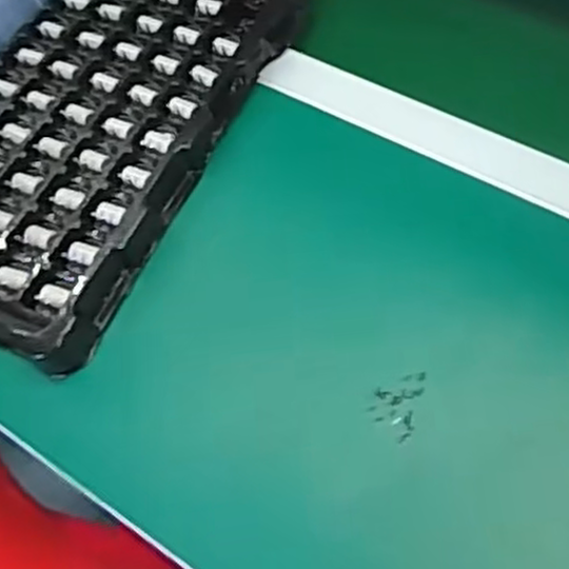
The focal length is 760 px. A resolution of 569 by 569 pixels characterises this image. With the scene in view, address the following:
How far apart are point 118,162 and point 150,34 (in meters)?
0.122

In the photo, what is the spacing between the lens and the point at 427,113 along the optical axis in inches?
21.86

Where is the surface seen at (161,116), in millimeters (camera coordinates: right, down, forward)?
(-91, -129, 570)

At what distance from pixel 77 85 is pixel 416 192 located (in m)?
0.278

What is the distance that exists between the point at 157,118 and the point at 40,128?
0.090 m

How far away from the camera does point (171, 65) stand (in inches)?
23.20

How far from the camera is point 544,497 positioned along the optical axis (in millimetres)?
482

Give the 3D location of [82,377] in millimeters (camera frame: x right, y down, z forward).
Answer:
(-128, 53, 541)

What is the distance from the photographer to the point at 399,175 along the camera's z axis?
0.540 metres

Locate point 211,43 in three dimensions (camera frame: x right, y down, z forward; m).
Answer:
(-0.059, -0.194, 0.591)

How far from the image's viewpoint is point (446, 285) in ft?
1.723

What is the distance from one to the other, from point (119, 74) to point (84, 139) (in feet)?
0.204

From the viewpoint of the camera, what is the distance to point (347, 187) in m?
0.549

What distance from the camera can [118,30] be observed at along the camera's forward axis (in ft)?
2.004

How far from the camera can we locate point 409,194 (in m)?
0.537

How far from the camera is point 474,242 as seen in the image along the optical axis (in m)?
0.518
